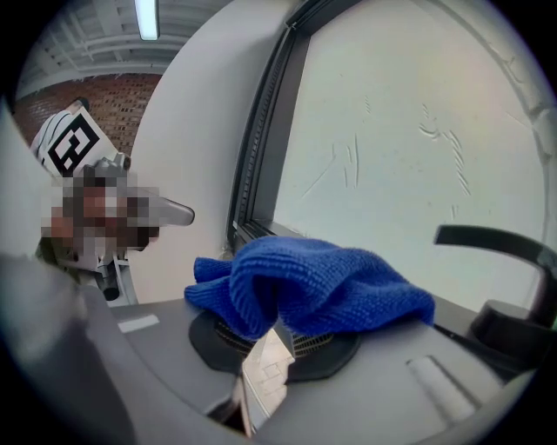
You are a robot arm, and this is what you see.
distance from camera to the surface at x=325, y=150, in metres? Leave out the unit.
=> 0.197
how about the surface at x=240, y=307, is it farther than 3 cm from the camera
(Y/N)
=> Y
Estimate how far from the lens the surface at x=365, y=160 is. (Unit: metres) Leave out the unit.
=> 0.140
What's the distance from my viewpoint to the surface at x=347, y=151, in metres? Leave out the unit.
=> 0.162
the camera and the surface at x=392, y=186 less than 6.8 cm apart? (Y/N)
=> N
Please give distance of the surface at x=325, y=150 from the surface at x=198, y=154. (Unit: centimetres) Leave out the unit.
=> 29.8
